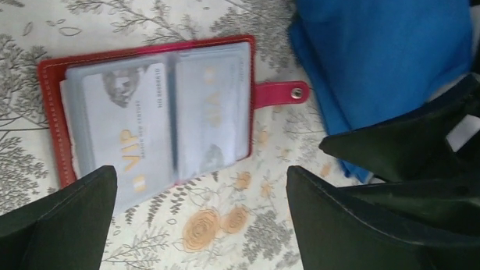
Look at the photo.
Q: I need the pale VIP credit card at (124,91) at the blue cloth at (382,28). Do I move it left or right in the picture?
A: Right
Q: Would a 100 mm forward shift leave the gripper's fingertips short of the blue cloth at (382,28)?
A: Yes
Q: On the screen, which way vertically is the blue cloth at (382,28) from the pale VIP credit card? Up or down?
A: Up
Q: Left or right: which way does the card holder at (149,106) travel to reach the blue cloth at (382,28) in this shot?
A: Right
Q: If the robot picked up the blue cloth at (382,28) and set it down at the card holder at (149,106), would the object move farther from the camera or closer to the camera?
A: Closer
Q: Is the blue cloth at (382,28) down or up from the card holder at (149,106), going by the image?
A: Up
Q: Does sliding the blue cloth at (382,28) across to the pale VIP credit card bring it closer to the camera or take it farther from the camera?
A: Closer
